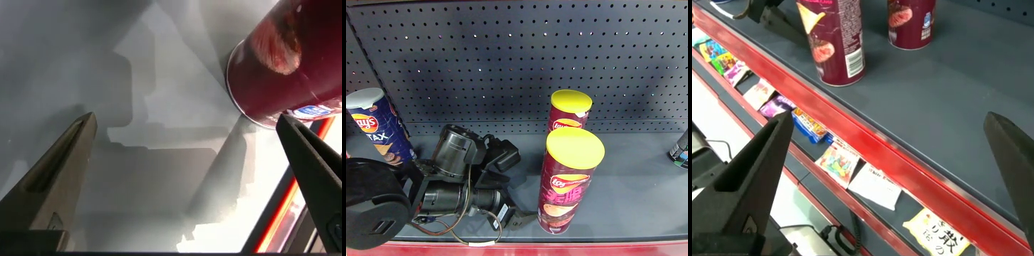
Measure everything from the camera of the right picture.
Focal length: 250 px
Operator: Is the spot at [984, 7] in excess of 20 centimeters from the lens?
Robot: Yep.
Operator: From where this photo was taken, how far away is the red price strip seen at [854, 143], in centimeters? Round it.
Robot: Roughly 30 centimeters.
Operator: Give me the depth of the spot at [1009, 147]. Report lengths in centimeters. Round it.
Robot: Roughly 10 centimeters.
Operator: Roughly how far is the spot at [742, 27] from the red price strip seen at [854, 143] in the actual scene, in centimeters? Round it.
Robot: Roughly 32 centimeters.
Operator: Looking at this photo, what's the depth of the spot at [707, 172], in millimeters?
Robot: Roughly 437 millimeters.
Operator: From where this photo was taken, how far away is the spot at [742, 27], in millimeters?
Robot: Roughly 445 millimeters.
